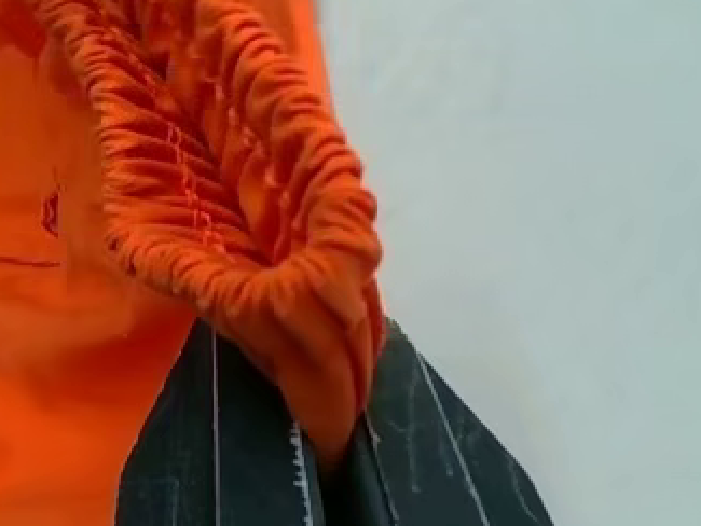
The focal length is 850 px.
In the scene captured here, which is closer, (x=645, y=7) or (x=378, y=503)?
(x=378, y=503)

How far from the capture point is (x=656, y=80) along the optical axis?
25.3cm

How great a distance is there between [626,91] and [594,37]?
19 millimetres

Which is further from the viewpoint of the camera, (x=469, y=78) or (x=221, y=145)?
(x=469, y=78)

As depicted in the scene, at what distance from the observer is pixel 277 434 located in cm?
6.5

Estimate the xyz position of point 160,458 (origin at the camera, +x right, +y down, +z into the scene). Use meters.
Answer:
(-0.014, 0.015, 0.063)

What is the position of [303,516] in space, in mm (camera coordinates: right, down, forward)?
(-3, 18, 60)

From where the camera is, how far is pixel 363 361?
6.8cm

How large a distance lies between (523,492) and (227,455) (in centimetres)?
2.3

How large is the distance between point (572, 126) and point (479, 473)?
194mm

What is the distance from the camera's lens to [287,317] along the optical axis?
6.5 cm

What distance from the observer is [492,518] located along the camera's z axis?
6.4 centimetres

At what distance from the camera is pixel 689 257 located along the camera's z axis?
23.5 cm

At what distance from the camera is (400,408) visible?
6.8 centimetres

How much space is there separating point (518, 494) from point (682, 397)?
172mm

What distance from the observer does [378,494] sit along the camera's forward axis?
0.209 ft

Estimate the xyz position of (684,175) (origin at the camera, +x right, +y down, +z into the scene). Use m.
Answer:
(0.089, -0.023, 0.242)

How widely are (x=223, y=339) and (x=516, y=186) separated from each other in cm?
18.0

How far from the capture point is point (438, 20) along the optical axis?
25.2 cm

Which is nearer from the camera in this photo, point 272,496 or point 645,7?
point 272,496
